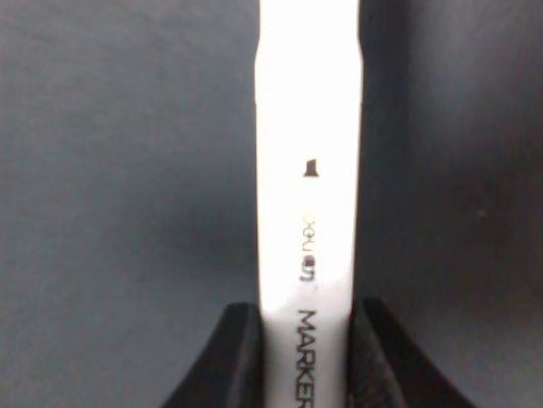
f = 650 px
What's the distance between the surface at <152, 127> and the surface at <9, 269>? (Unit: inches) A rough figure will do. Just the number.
2
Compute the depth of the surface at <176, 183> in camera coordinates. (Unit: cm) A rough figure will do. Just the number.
15
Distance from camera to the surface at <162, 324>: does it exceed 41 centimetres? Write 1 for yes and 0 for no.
0
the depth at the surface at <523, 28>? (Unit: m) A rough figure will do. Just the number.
0.13
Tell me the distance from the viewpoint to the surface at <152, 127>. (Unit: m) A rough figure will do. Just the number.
0.15
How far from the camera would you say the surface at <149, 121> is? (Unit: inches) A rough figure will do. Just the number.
6
